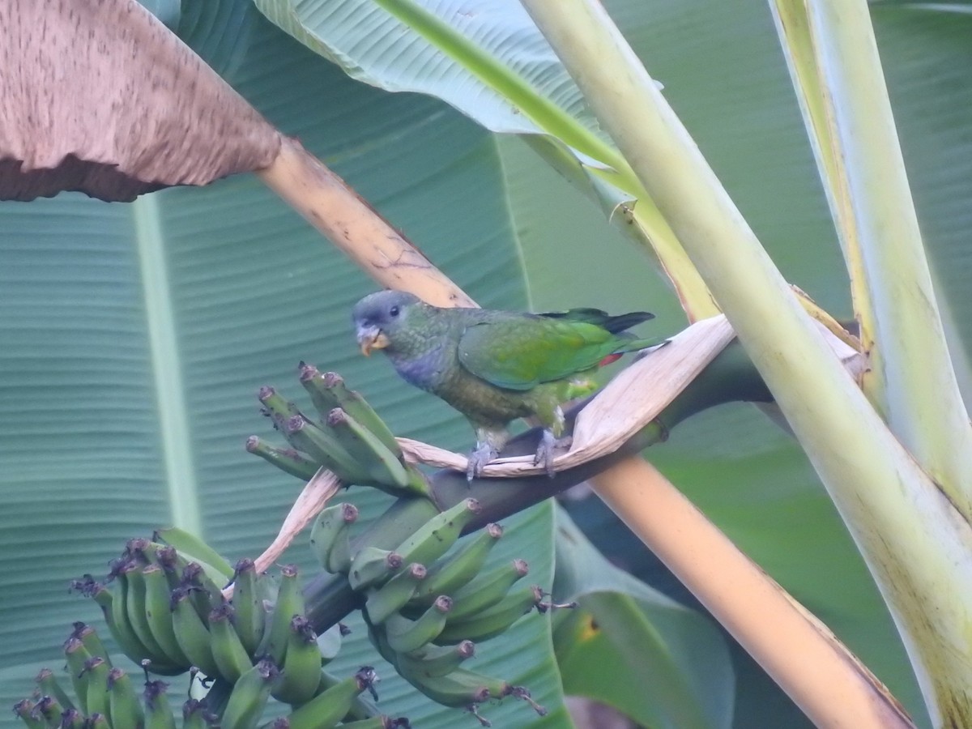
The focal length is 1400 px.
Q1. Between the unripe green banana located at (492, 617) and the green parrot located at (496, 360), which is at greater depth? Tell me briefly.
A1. That's the green parrot.

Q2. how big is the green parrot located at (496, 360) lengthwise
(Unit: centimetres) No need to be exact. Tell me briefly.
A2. Best guess, 26 centimeters.

